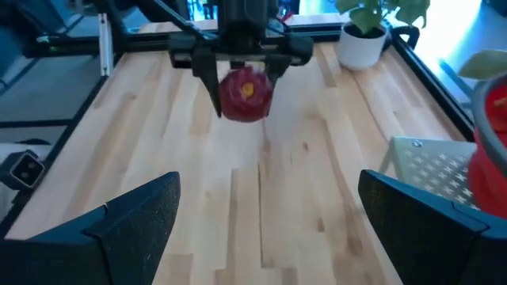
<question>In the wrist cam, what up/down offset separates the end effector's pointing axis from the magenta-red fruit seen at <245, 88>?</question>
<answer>up 0.9 cm</answer>
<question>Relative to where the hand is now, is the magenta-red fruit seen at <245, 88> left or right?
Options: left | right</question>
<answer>left</answer>
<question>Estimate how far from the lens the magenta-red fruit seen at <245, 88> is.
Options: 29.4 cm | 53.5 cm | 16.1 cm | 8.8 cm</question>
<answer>29.4 cm</answer>
